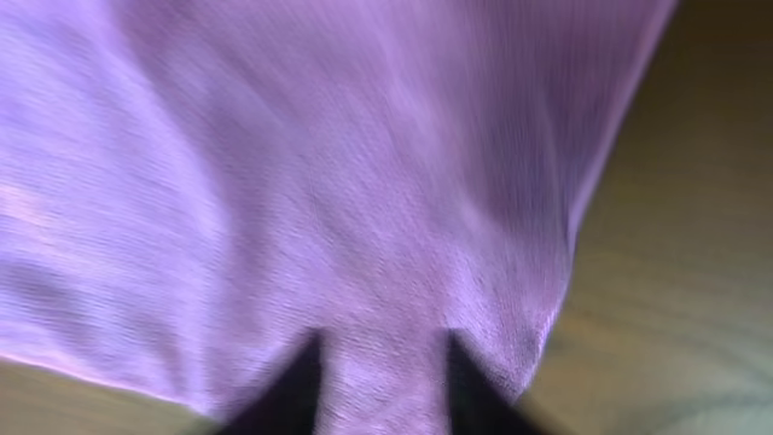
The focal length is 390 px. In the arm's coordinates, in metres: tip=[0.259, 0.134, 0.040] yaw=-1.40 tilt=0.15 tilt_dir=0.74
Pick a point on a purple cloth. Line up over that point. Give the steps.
Purple cloth: at (296, 164)
Where the gripper would land: (395, 267)
Gap right in the picture ≈ -0.035 m
Gap up in the picture ≈ 0.038 m
Picture right, in the arm's axes = (cos(yaw), sin(yaw)) = (cos(-1.40), sin(-1.40)) = (0.170, -0.985)
Picture up, in the arm's axes = (-sin(yaw), cos(yaw)) = (0.985, 0.170)
Move = gap right × picture right + gap up × picture up = -0.035 × (0.170, -0.985) + 0.038 × (0.985, 0.170) = (0.031, 0.041) m
Target = tip + move = (0.259, 0.134) + (0.031, 0.041) = (0.290, 0.175) m
Distance to move = √(0.031² + 0.041²) = 0.051 m
Lined up before moving (within 0.02 m)? 0.051 ≥ 0.02, so no
